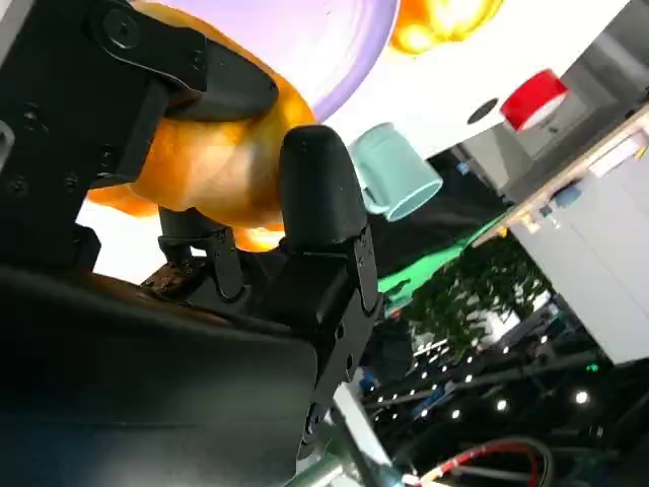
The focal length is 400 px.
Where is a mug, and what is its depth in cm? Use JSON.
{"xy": [395, 172], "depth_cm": 44.8}
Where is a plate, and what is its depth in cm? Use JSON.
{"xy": [304, 41], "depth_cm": 28.5}
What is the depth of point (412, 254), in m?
1.003
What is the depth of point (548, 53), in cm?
54.8
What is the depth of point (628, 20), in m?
1.494
